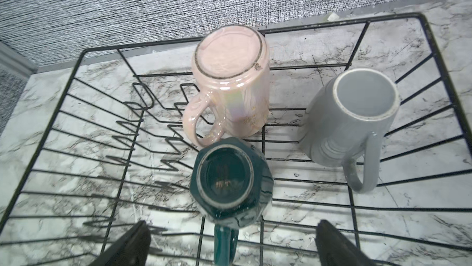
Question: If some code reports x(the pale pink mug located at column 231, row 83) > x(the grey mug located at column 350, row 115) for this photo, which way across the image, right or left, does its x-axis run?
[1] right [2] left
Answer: 2

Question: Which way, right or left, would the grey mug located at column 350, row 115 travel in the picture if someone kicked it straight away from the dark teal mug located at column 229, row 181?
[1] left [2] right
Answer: 2

